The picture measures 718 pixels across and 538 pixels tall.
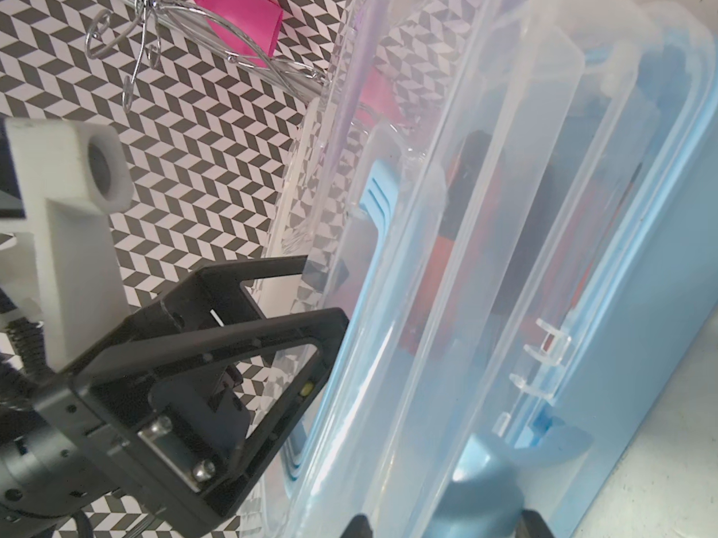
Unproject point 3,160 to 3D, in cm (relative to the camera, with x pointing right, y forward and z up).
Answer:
(-11.8, 14.9, 3.3)

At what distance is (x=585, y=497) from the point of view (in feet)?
0.47

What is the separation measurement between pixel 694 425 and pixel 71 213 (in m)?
0.24

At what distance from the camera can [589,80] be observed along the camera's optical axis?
0.277 feet

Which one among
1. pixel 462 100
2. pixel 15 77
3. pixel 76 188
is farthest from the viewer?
pixel 15 77

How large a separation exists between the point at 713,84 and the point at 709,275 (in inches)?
2.90

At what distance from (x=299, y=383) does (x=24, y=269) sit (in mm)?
114

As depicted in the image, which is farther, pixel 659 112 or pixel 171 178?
pixel 171 178

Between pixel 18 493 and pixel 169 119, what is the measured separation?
0.67 m

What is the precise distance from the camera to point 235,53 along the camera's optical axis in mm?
720

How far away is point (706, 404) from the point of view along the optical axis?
123 millimetres

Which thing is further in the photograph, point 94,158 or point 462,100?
point 94,158

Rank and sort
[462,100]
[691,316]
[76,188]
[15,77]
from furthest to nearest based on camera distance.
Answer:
[15,77] → [76,188] → [691,316] → [462,100]

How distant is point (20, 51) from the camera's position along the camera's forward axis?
65.1cm

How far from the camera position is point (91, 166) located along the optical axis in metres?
0.16

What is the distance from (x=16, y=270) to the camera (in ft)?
0.55

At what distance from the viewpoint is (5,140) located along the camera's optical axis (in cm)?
14.9

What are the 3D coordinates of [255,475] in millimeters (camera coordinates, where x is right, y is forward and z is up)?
(-39, 147, -74)

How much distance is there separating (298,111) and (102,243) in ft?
2.30

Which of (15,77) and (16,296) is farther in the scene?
(15,77)

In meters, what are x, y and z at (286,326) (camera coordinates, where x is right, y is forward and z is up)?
(-0.026, 0.149, -0.021)

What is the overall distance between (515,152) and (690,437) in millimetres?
127

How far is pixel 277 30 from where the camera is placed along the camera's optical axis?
2.202ft
